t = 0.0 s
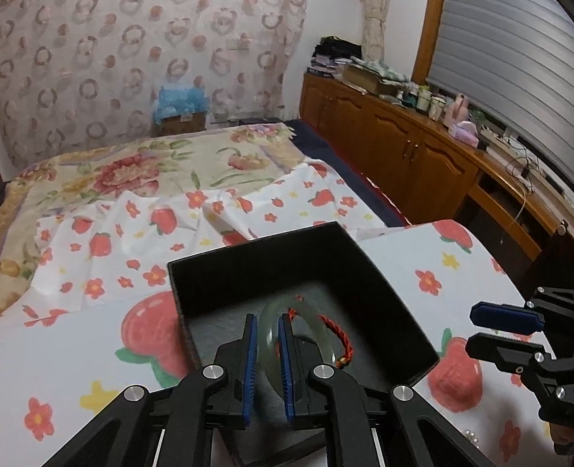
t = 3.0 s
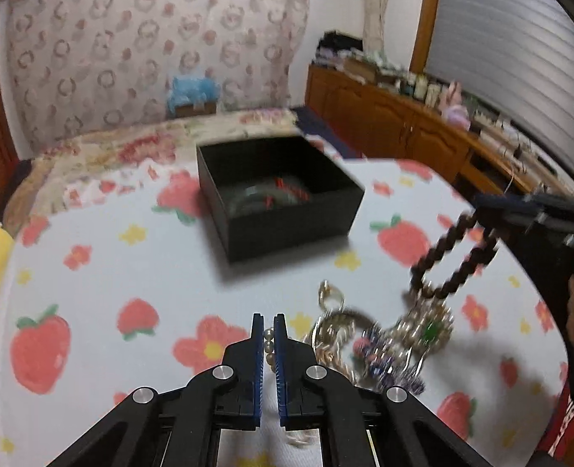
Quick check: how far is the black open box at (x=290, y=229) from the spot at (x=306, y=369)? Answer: 14.9 cm
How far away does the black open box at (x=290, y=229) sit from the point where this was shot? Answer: 21.6 cm
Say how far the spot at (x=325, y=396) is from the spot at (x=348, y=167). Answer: 35.3 cm
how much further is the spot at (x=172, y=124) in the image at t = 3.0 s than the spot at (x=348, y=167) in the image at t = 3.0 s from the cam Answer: 72.3 cm
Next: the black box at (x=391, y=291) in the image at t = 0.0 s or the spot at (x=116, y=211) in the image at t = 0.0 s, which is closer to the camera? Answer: the black box at (x=391, y=291) in the image at t = 0.0 s
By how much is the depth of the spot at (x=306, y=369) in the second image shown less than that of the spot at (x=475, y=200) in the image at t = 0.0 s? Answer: 91.0 cm
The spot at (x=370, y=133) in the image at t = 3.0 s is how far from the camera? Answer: 158.3 cm
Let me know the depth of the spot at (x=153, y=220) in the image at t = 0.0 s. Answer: 60.1 cm
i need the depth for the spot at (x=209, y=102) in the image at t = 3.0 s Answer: 163.3 cm
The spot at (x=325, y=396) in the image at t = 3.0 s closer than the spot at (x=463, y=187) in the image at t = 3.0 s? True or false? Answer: true
